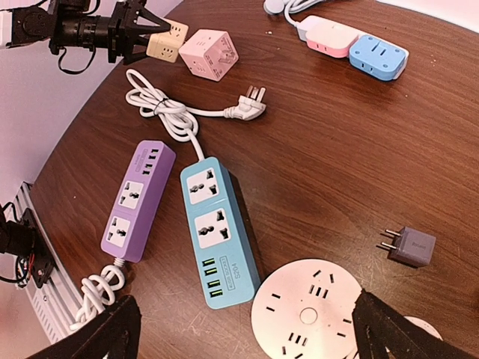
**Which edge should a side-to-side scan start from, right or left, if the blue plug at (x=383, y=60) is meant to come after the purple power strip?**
left

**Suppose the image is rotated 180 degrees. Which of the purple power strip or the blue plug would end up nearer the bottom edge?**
the blue plug

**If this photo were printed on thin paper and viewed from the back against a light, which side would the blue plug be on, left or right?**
left

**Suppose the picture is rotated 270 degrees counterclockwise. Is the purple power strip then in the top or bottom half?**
top

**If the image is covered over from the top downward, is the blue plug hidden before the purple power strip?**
yes

